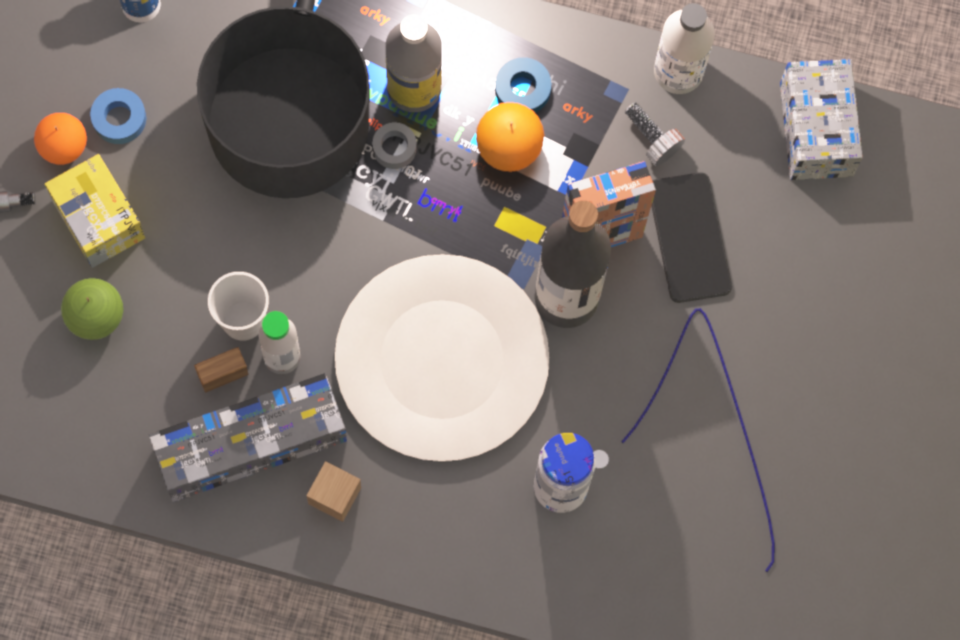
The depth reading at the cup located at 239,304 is 2.81 meters.
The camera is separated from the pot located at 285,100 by 2.89 meters.
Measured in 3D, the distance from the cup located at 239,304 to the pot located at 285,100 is 0.26 meters.
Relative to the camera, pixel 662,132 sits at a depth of 2.87 meters.
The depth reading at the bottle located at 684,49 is 2.79 meters.
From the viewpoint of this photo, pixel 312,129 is 2.88 meters away.
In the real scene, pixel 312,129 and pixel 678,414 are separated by 0.55 meters, point to point.
